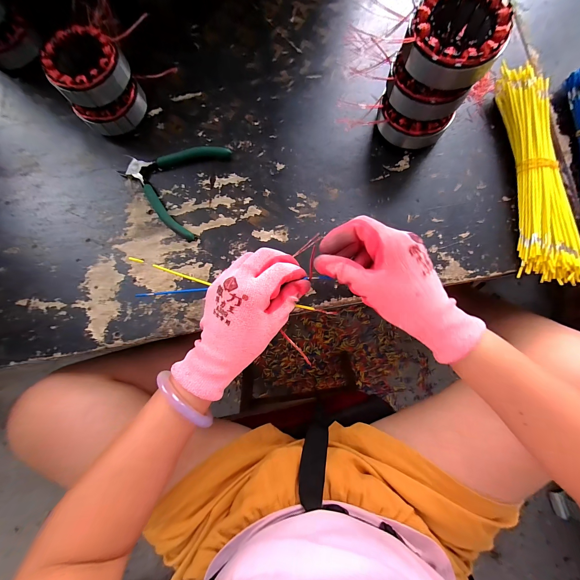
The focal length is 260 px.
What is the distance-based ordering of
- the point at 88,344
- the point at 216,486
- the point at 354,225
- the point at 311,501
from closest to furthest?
1. the point at 354,225
2. the point at 311,501
3. the point at 88,344
4. the point at 216,486

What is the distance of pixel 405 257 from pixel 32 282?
1.465 ft

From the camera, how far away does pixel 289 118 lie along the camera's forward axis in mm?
358

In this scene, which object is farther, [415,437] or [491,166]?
[415,437]

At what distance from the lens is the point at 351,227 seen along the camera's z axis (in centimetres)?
23.5

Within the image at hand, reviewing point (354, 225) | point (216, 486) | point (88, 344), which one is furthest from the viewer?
point (216, 486)

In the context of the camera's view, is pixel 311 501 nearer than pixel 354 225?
No

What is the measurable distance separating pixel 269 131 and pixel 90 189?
0.846ft

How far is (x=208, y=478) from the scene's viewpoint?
36.4 centimetres

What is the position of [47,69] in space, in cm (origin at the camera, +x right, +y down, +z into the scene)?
(-27.4, -24.9, 29.3)

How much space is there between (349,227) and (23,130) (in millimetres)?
485

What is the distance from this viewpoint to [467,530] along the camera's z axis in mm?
298

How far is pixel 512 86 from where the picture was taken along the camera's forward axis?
315mm

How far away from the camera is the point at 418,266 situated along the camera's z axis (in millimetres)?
210

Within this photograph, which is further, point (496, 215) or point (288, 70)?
point (288, 70)

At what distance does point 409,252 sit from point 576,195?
28.9 cm

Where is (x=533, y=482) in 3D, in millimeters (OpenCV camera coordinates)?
(280, 222, 298)

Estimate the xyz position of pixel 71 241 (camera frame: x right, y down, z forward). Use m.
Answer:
(-0.289, -0.064, 0.344)

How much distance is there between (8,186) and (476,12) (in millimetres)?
589

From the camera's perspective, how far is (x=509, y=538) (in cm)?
73.5

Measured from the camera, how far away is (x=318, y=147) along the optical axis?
0.351 meters

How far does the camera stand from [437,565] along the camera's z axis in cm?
28.6

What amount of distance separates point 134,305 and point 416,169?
40.0 cm
